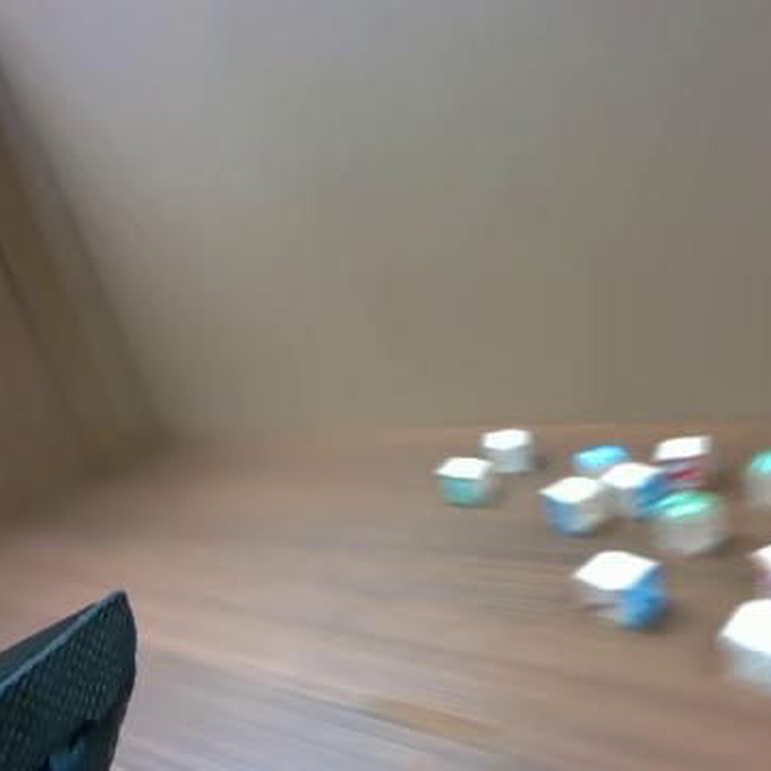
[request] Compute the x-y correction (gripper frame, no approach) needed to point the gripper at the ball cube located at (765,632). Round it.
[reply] Go 14 centimeters right and 18 centimeters down.
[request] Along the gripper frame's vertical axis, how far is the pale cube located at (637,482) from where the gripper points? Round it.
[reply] It's 20 centimeters down in the gripper's frame.
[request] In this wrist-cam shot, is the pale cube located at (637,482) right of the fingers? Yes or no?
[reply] Yes.
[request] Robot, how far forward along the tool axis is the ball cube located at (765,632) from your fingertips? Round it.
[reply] 19 centimeters along the approach axis.
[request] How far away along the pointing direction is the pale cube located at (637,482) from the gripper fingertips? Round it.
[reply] Close to 36 centimeters.
